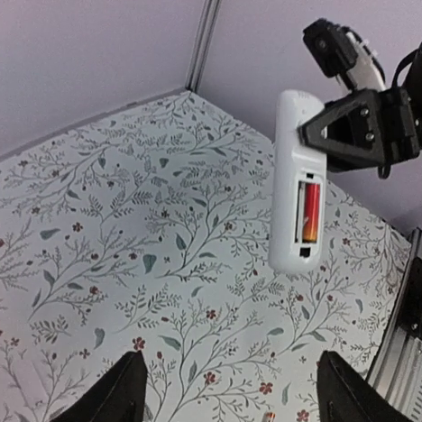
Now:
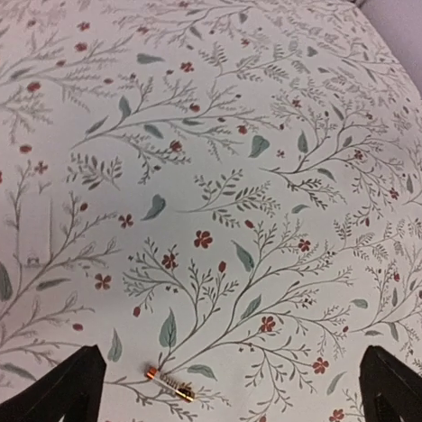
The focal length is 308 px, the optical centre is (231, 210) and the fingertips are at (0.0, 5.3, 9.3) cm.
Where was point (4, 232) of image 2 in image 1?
[11, 393]
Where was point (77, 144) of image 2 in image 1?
[30, 317]
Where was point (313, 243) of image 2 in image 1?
[217, 310]
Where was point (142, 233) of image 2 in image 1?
[98, 356]
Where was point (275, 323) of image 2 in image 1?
[214, 374]
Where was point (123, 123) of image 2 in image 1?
[53, 289]
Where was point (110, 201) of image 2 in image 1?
[69, 345]
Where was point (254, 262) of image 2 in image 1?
[180, 342]
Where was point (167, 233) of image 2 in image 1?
[114, 350]
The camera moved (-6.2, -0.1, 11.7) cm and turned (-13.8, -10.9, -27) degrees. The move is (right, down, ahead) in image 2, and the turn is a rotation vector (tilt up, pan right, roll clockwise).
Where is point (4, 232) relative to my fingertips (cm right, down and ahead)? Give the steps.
In image 1: (11, 393)
Lens distortion: too large to triangulate
Depth by eye ≈ 20.6 cm
Right of the camera ≈ -18.7 cm
Down from the camera ≈ 1.8 cm
From the fingertips = (right, down, depth) − fingertips = (-18.7, 1.8, 20.6) − (0.0, 5.3, 9.3) = (-18.7, -3.5, 11.3) cm
Between the fingers? no
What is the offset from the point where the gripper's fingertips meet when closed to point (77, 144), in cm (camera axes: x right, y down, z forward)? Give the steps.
In image 1: (30, 317)
Lens distortion: too large to triangulate
Depth by eye ≈ 25.3 cm
Right of the camera ≈ -14.1 cm
Down from the camera ≈ -6.0 cm
From the fingertips = (right, down, depth) − fingertips = (-14.1, -6.0, 25.3) − (0.0, 5.3, 9.3) = (-14.1, -11.3, 16.0) cm
Between the fingers? no
